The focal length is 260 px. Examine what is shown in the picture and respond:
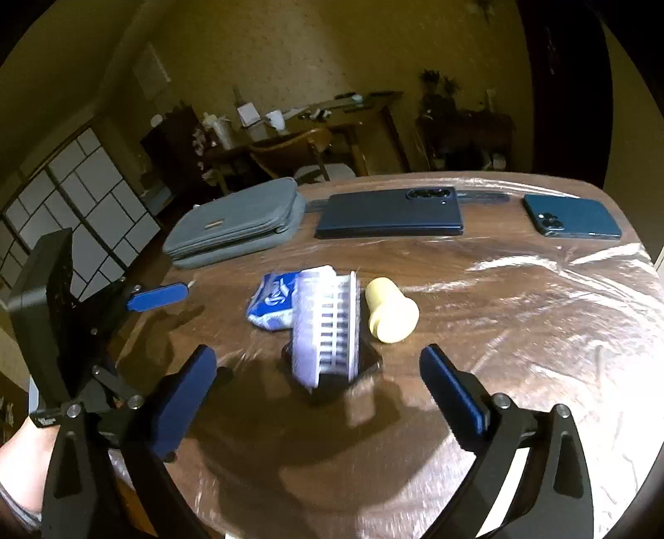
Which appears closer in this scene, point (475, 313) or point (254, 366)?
point (475, 313)

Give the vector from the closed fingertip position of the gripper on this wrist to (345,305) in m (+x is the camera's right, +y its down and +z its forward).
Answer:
(0.015, -0.020, 0.032)

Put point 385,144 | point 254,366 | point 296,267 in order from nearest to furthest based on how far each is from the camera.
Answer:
point 254,366
point 296,267
point 385,144

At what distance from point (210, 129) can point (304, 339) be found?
257.1cm

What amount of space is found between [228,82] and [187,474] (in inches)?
99.88

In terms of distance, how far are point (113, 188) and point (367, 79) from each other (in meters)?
2.769

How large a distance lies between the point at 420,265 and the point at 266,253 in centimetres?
17.8

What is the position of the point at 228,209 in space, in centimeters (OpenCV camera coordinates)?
(-12.7, -9.6, 33.1)

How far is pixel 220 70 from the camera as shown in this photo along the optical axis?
1.581 metres

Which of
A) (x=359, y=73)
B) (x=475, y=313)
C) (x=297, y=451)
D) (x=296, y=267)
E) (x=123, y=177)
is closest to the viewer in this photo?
(x=297, y=451)

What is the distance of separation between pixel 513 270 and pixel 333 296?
0.163 m

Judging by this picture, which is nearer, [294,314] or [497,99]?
[294,314]

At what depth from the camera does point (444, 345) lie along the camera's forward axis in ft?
0.537

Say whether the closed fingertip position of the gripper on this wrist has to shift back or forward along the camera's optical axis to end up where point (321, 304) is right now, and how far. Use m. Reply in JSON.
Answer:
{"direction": "forward", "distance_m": 0.024}

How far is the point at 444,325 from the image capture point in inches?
6.83

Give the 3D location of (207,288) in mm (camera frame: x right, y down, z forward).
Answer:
(-140, 12, 298)

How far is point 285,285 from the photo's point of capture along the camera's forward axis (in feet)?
0.699

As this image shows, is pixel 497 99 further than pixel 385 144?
No

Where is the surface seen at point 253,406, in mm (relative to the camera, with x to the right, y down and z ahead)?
(-53, 101, 179)

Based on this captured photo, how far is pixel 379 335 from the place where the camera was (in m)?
0.167

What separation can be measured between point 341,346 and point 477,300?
0.378 feet

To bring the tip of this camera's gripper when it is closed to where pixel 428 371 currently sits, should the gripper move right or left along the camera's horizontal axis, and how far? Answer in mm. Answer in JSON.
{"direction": "right", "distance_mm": 47}

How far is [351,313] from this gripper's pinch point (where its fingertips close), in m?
0.040

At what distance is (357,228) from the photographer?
0.849 ft

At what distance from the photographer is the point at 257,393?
0.610ft

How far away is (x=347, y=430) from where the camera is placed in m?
0.147

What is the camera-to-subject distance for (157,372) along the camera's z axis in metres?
0.232
